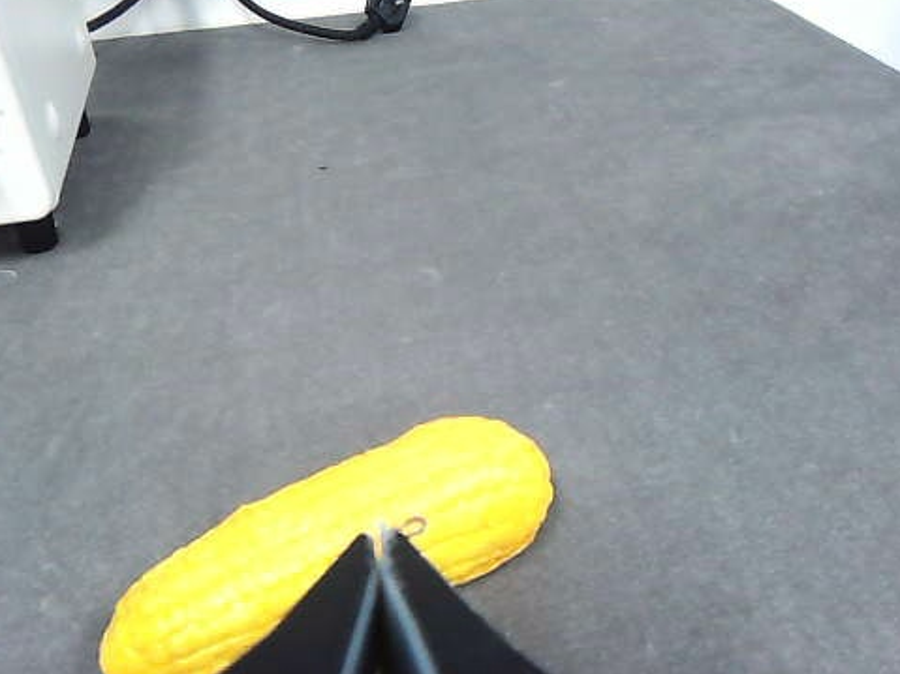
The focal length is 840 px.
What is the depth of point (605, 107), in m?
0.532
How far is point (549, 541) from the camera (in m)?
0.269
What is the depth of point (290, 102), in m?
0.568
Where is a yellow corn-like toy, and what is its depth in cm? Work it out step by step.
Location: (466, 475)
Edges: (100, 660), (544, 457)
Size in the image = √((544 − 100)² + (660 − 457)²) = 488 px
Physical size ≈ 13.4 cm
Distance from the camera = focal length × physical size ÷ size in the image = 840 × 13.4 ÷ 488 = 23.1 cm
